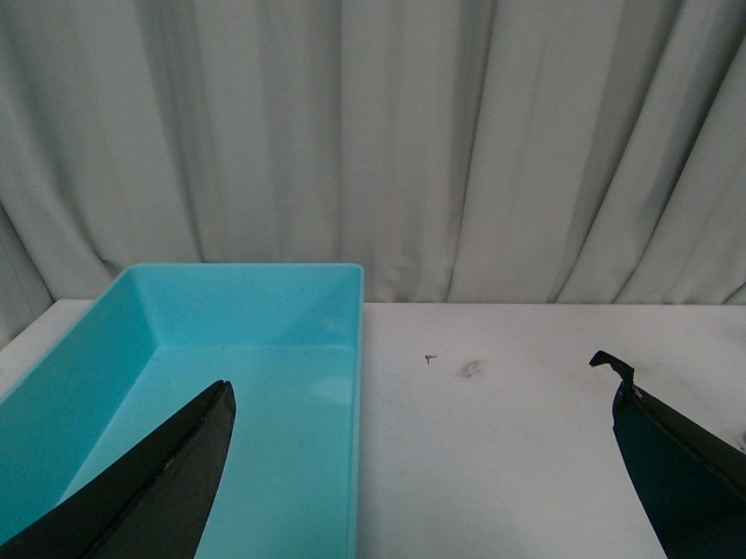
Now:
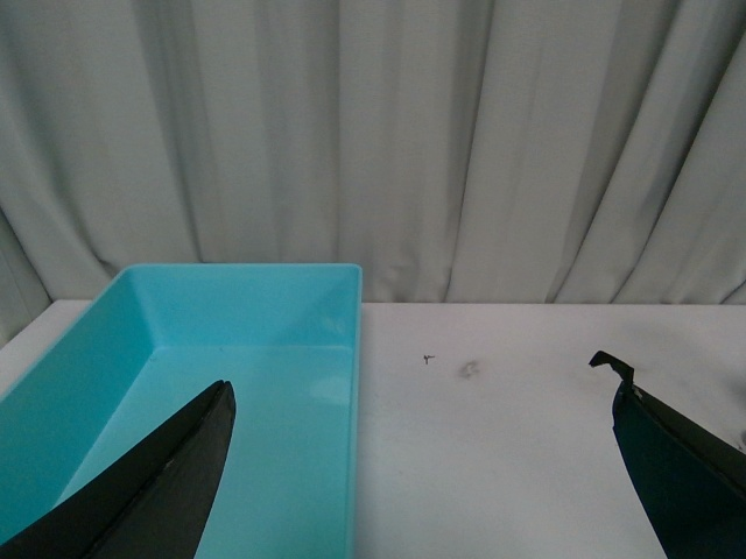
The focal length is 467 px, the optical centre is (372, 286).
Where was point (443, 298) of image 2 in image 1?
[445, 298]
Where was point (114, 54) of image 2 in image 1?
[117, 54]
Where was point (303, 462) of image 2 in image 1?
[305, 462]
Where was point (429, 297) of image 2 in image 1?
[431, 297]
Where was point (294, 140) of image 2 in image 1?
[296, 140]
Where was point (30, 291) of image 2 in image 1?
[33, 291]
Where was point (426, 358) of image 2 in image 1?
[427, 358]
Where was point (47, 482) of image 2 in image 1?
[49, 481]
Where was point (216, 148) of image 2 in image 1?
[218, 148]
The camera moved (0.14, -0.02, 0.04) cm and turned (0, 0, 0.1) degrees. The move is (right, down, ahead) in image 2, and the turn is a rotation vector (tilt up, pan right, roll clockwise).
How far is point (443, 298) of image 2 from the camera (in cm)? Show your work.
Match in image 1: (445, 298)
Lens distortion: small
Corrected for the turn = (445, 298) rotated by (0, 0, -0.1) degrees = (445, 298)
Disparity in x = 445 - 443 = 2 px, too small to triangulate
Depth ≈ 60.5 cm
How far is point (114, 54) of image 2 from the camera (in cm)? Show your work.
Match in image 1: (117, 54)
Lens distortion: small
Corrected for the turn = (117, 54) rotated by (0, 0, -0.1) degrees = (117, 54)
Disparity in x = 117 - 114 = 3 px, too small to triangulate
Depth ≈ 41.7 cm
